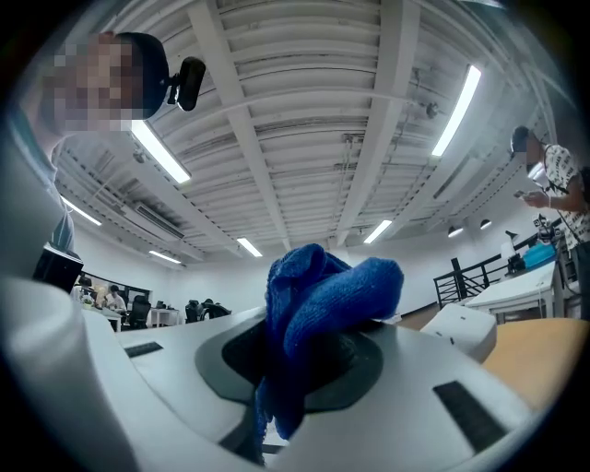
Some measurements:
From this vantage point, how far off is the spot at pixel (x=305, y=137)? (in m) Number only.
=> 1.54
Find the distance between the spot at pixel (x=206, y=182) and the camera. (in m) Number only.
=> 2.03
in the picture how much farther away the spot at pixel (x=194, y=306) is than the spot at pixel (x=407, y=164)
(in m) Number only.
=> 0.42
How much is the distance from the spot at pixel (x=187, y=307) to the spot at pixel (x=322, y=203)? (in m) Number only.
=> 3.51
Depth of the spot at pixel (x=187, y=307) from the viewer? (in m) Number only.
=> 2.24
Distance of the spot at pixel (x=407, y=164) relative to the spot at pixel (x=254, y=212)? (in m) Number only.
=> 3.09
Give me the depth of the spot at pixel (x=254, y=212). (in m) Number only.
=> 2.88
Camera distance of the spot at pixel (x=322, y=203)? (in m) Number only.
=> 2.77
